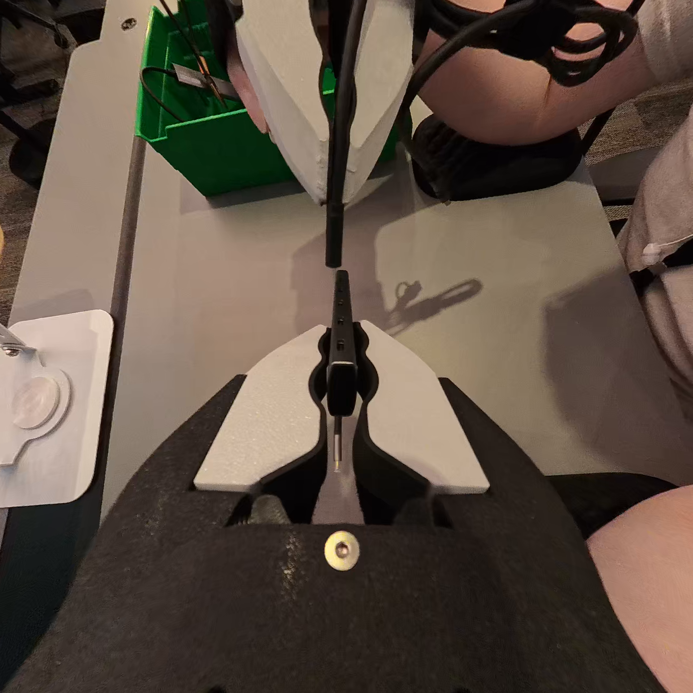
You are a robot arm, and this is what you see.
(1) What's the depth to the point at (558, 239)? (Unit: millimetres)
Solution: Its depth is about 319 mm.
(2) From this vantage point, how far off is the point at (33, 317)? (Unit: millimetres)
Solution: Somewhere near 393 mm.
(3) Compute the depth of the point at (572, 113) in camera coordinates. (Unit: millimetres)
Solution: 288 mm.
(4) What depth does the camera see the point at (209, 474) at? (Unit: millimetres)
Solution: Estimated at 65 mm.
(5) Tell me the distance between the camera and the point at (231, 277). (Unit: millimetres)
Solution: That's 365 mm.
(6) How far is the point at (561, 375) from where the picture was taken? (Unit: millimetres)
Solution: 283 mm.
